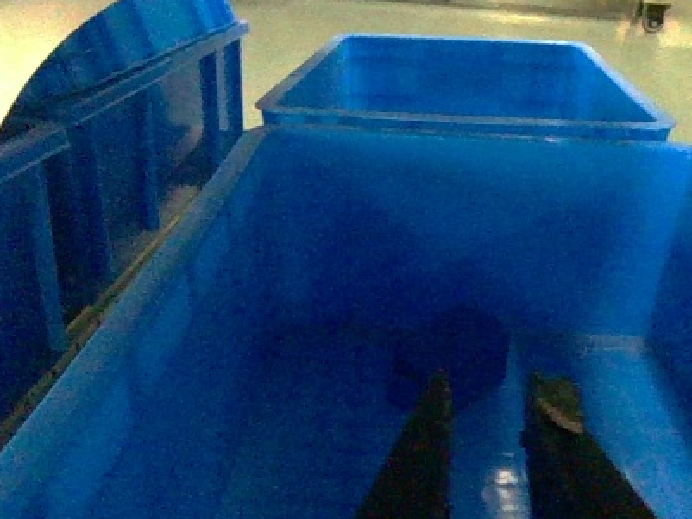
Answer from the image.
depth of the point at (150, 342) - 0.260 m.
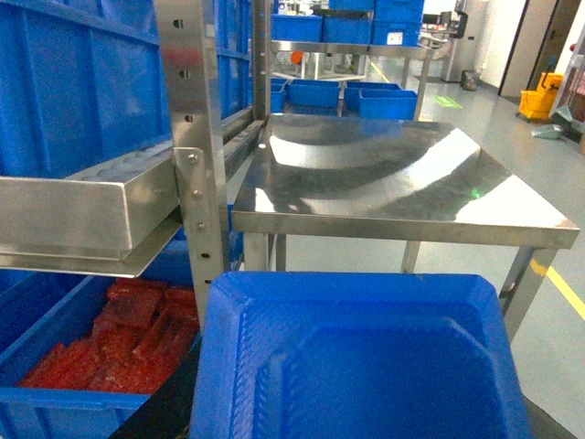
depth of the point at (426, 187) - 0.692 m.
